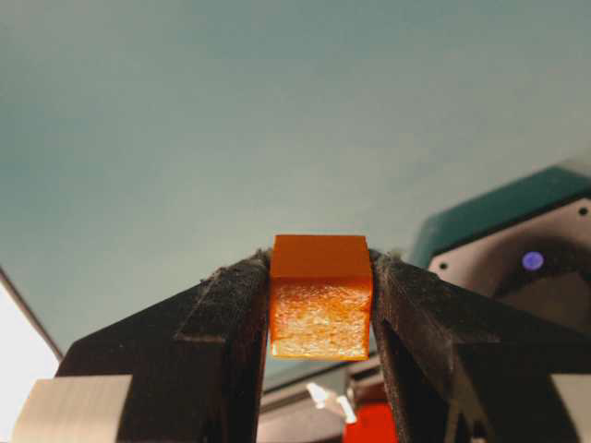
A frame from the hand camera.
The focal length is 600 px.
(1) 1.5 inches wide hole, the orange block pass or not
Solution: Yes
